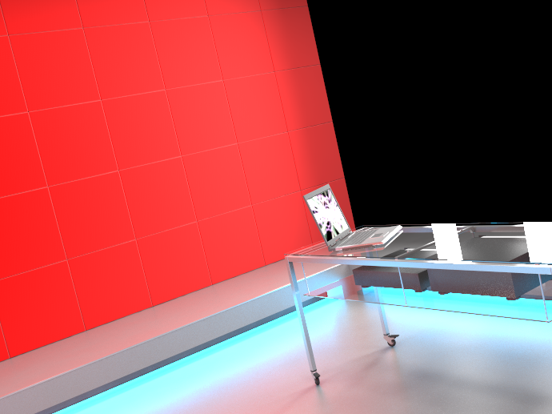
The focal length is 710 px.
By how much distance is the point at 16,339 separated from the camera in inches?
182

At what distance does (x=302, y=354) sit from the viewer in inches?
162

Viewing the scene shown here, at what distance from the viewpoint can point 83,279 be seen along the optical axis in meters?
4.87

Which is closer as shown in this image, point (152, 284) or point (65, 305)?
point (65, 305)

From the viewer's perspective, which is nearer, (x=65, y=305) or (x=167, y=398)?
(x=167, y=398)

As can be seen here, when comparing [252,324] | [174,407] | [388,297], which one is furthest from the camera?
[252,324]

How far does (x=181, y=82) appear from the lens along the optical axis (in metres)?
5.33

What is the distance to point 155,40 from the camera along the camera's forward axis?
5219 millimetres

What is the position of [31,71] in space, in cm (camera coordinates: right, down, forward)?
(-159, -88, 472)

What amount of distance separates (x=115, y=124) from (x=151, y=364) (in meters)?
1.74

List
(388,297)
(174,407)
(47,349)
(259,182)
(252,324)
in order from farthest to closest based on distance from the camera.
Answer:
(259,182) → (252,324) → (47,349) → (174,407) → (388,297)

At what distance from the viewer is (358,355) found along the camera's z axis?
3871mm

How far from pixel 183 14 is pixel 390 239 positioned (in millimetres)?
2879

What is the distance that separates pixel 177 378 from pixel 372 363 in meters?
1.22

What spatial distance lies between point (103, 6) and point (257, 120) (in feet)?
4.73

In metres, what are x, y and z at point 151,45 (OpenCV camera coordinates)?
(-0.90, -1.18, 5.20)

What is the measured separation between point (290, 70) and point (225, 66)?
0.62 m

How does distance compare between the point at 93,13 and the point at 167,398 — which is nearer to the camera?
the point at 167,398

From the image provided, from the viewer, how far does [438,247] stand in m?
2.89

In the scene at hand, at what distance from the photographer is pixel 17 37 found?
468 centimetres

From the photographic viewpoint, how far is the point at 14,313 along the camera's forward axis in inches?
182

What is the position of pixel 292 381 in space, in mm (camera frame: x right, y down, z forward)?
(87, 914, 3729)

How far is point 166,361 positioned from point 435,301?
7.25 ft
